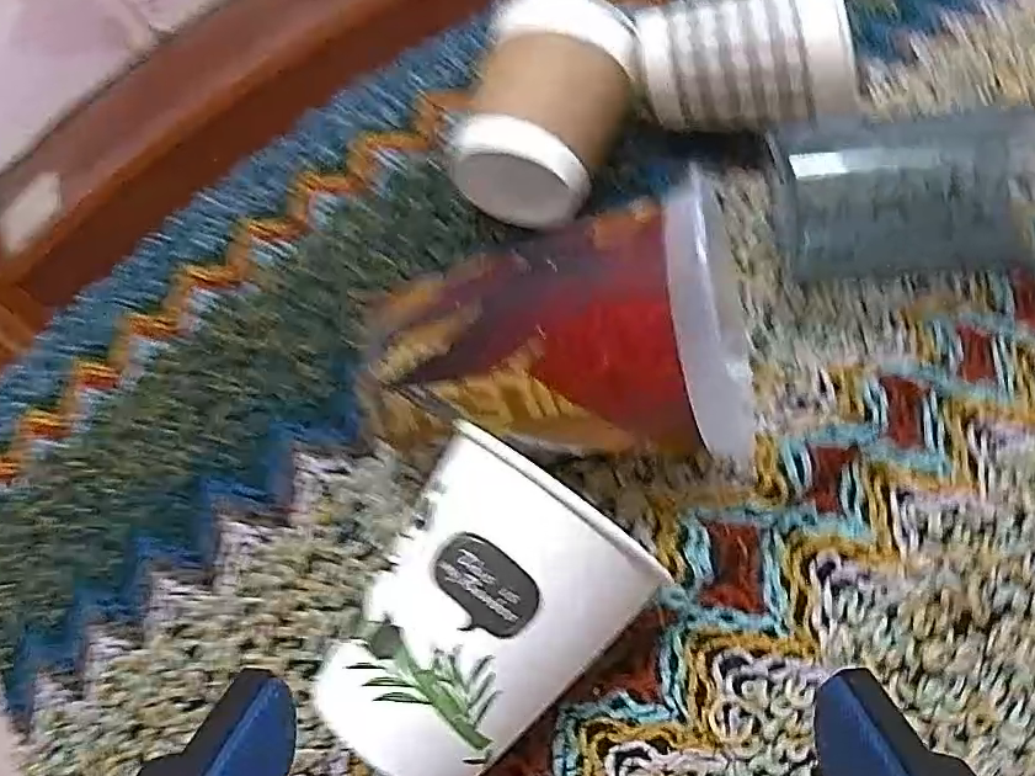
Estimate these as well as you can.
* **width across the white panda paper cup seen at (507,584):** 0.054 m
